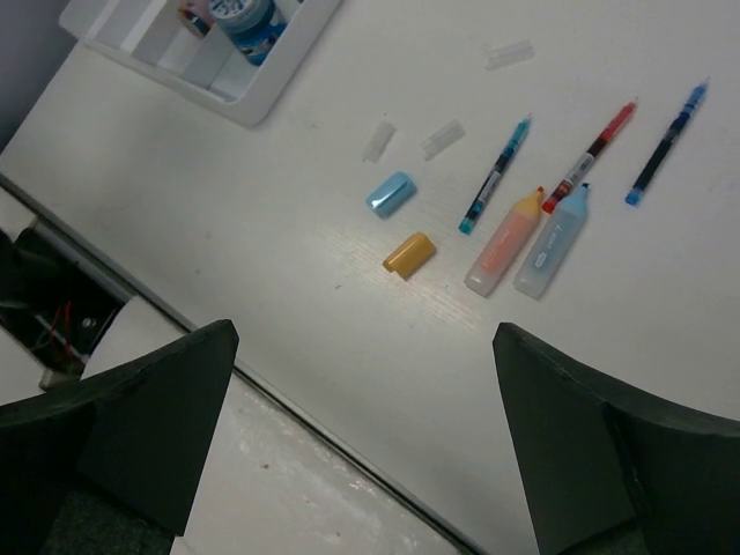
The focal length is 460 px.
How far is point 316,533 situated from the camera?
0.364m

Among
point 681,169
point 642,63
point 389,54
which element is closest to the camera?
point 681,169

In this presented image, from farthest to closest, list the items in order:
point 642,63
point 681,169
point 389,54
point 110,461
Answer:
point 389,54 → point 642,63 → point 681,169 → point 110,461

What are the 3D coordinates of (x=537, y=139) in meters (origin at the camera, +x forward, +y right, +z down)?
(0.396, 0.137, -0.118)

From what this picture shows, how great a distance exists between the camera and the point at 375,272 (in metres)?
0.412

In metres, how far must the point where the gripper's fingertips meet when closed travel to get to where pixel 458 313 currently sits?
0.242

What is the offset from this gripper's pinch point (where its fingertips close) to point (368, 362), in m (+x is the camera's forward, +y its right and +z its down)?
(0.244, -0.004, 0.057)

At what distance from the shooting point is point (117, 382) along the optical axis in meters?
0.091

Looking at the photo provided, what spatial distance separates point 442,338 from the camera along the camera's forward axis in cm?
37.9

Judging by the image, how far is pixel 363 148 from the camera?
448 millimetres

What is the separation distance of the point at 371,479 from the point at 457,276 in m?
0.180

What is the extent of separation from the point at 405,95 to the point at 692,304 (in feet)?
1.014

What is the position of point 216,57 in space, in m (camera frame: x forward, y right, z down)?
(0.519, -0.188, -0.250)

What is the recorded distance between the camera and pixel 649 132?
36.8 centimetres

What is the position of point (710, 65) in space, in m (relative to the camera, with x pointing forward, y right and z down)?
(0.367, 0.270, -0.171)

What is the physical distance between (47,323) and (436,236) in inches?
17.43

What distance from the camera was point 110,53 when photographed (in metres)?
0.582

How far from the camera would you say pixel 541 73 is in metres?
0.410

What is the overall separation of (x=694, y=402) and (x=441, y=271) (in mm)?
207

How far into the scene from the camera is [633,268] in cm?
34.7

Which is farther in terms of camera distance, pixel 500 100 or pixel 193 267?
pixel 193 267

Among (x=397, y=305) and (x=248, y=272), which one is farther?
(x=248, y=272)

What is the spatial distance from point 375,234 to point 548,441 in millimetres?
331

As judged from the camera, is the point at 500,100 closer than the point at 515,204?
No

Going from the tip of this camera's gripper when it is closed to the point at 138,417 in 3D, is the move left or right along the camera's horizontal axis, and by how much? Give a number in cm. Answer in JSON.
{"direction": "left", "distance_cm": 4.4}

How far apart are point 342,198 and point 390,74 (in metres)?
0.139

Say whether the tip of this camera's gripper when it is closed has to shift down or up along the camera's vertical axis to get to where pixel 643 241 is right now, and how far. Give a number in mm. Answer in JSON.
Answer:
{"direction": "up", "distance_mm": 45}
